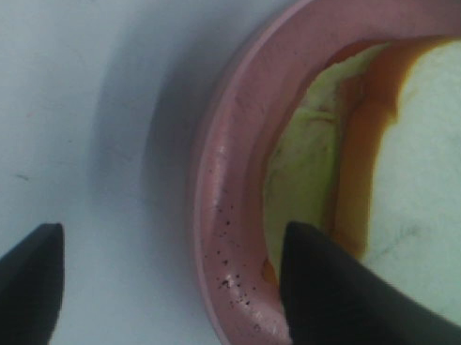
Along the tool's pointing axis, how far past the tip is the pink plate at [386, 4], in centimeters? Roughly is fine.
12
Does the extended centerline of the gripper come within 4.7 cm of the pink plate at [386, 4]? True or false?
false
